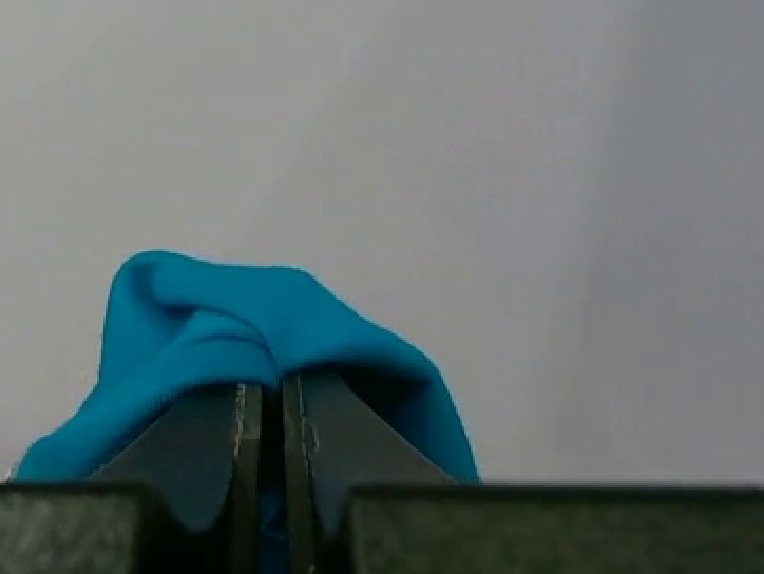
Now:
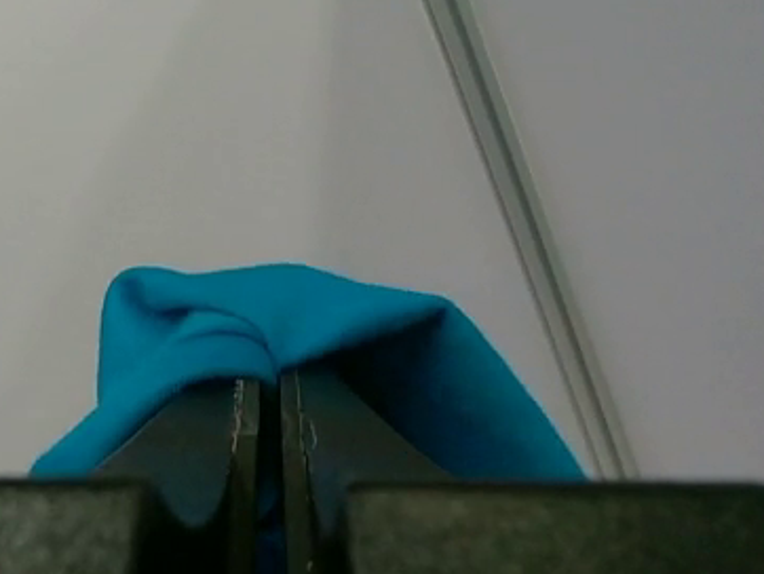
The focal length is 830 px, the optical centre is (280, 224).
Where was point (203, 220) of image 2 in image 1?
[496, 57]
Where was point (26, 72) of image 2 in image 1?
out of view
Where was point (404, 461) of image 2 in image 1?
on the gripper
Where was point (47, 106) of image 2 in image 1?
out of view
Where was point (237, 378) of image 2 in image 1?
on the gripper
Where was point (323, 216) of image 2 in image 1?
[627, 66]
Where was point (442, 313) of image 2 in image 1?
moved
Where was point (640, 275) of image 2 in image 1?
out of view
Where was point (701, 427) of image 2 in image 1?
out of view
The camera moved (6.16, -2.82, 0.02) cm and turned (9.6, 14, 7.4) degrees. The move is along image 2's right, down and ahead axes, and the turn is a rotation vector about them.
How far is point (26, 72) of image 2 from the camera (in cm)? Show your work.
Same point in image 1: out of view, so can't triangulate
Depth by eye ≈ 66.2 cm
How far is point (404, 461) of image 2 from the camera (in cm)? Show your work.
Same point in image 1: it moves with the camera, so can't triangulate
Depth by eye ≈ 8.3 cm
